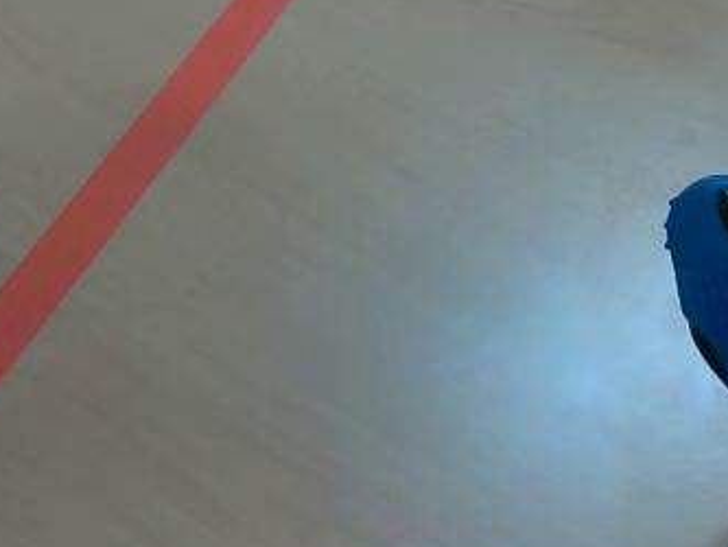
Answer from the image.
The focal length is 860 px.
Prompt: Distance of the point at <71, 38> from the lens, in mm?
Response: 333 millimetres

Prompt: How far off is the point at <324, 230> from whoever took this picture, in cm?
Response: 30.6 centimetres

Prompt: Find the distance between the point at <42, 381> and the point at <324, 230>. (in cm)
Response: 10.5 centimetres

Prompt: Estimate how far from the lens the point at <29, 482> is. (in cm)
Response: 27.6 centimetres

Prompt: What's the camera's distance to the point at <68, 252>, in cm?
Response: 30.1 centimetres

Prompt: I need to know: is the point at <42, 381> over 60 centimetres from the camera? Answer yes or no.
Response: No

